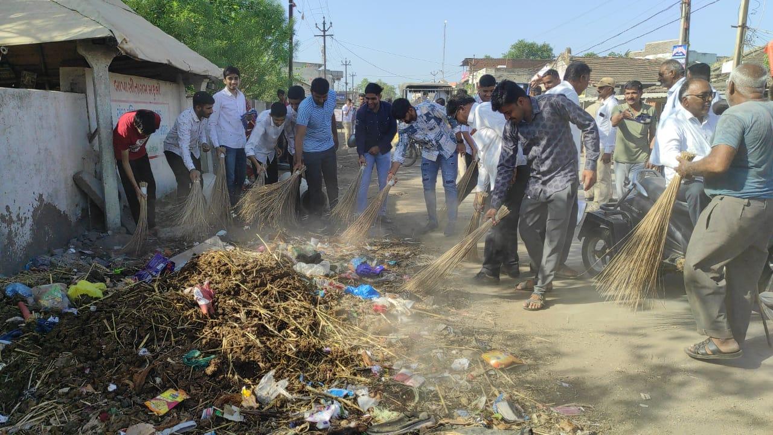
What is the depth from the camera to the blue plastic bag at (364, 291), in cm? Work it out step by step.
Edges: (344, 291), (378, 291)
Actual size parallel to the image plane ~ 27.5 cm
Apparent size = 378 - 344 = 34 px
Focal length ~ 560 px
Distance from the camera = focal length * actual size / apparent size = 560 * 27.5 / 34 = 452.9 cm
